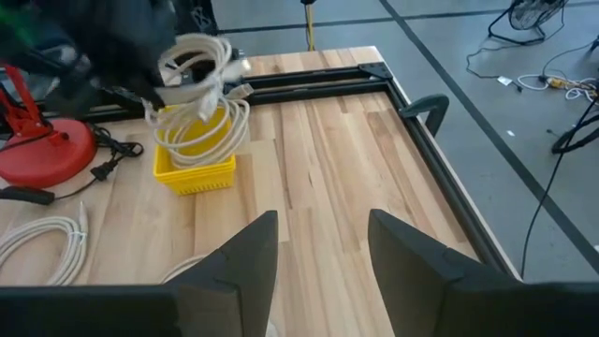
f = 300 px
How far forward must the end effector still travel before its fingertips draw level with the yellow basket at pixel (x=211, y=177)? Answer in millimetres. Tell me briefly.
Something like 325 millimetres.

How far sideways must you move the gripper to be aligned with the yellow basket? Answer in millimetres. Tell me briefly.
About 140 millimetres to the left.

